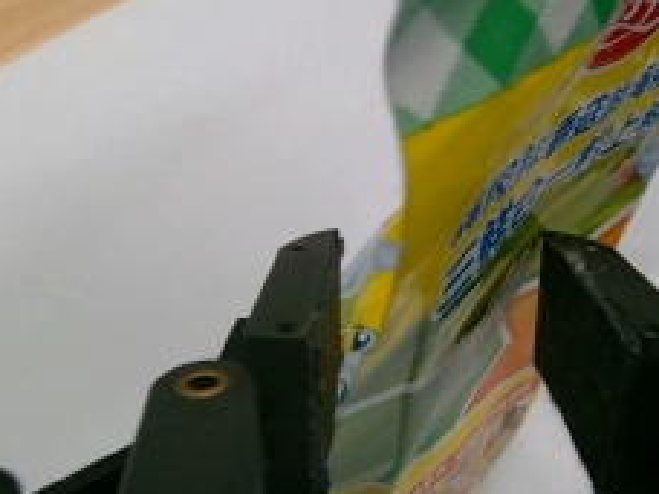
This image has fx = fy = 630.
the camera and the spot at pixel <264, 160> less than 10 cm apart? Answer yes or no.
No
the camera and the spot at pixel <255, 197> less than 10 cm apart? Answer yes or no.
No
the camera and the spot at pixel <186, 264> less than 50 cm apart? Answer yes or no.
Yes
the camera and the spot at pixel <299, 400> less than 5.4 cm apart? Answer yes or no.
No
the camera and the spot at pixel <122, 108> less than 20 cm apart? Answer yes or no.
No
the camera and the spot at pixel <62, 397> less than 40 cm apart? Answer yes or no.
Yes
